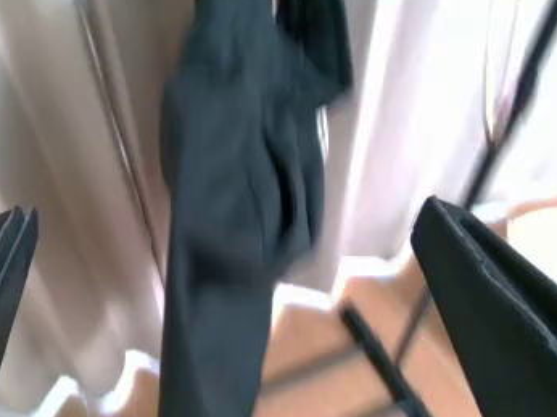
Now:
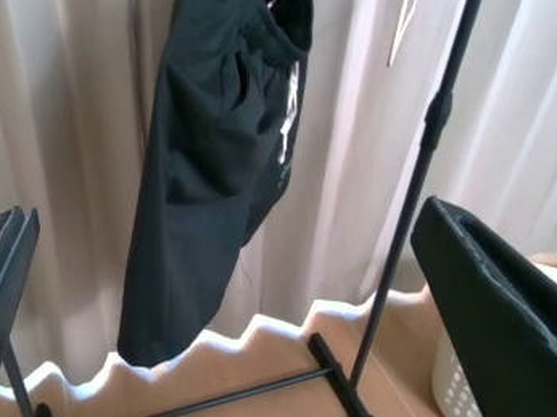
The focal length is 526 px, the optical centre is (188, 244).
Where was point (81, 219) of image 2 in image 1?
[69, 249]
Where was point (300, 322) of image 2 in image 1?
[329, 291]
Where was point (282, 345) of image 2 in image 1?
[313, 320]
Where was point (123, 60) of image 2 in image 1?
[83, 70]
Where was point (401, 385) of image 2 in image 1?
[446, 350]
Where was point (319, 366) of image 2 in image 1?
[354, 341]
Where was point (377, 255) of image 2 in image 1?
[412, 213]
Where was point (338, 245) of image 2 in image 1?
[368, 212]
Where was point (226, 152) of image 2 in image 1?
[243, 260]
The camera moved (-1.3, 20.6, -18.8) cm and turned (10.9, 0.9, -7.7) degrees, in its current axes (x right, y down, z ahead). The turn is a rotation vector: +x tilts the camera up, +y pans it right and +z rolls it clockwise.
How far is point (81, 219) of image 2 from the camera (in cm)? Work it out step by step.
In image 1: (69, 249)
Lens distortion: small
Corrected for the turn = (69, 249) rotated by (-10.9, -0.9, 7.7) degrees = (52, 333)
Shift in y = 333 − 219 = 114 px
Pixels from centre = 333 − 244 = 89 px
Depth = (focal length × move down − pixels from centre × move ahead) ÷ shift = (526 × 20.6 − 89 × (-18.8)) ÷ 114 = (10835.6 − (-1673.2)) ÷ 114 = 12508.8 ÷ 114 = 109.7 cm
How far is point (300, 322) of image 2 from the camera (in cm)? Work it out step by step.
In image 1: (329, 291)
Lens distortion: small
Corrected for the turn = (329, 291) rotated by (-10.9, -0.9, 7.7) degrees = (311, 413)
Shift in y = 413 − 322 = 91 px
Pixels from centre = 413 − 244 = 169 px
Depth = (focal length × move down − pixels from centre × move ahead) ÷ shift = (526 × 20.6 − 169 × (-18.8)) ÷ 91 = (10835.6 − (-3177.2)) ÷ 91 = 14012.8 ÷ 91 = 154.0 cm
